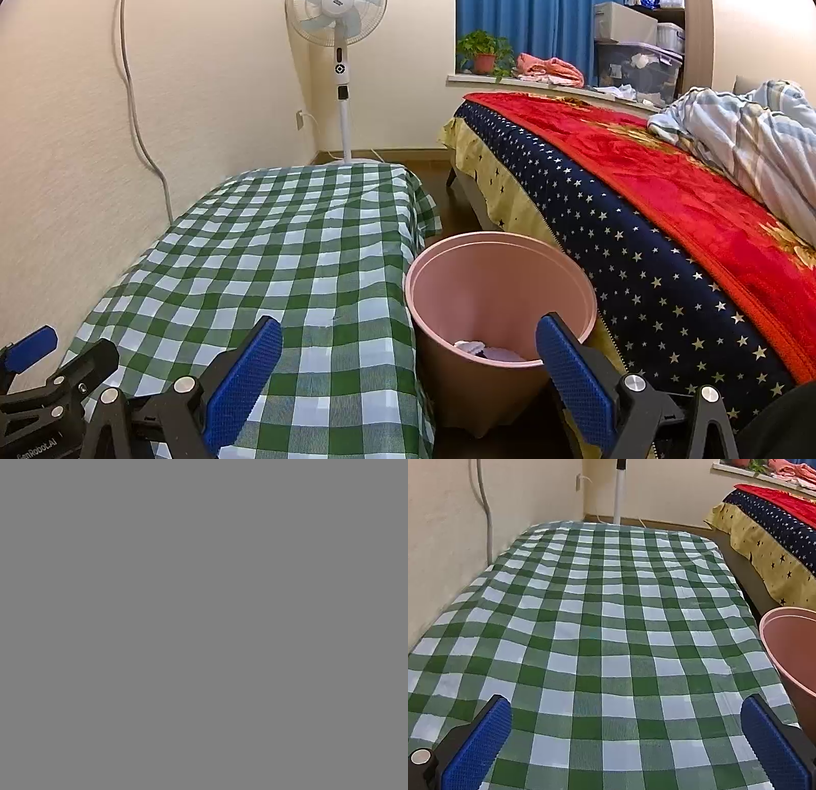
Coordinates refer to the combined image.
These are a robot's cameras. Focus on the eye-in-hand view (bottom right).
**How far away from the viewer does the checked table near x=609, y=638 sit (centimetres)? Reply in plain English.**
About 36cm.

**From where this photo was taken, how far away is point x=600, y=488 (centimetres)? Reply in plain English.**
That's 157cm.

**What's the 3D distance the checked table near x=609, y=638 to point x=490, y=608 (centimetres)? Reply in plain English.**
Best guess: 17cm.

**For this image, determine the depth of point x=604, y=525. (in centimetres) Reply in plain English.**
Roughly 69cm.

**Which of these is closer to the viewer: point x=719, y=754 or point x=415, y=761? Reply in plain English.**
point x=415, y=761

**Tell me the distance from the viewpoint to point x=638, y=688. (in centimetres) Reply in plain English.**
30cm from the camera.

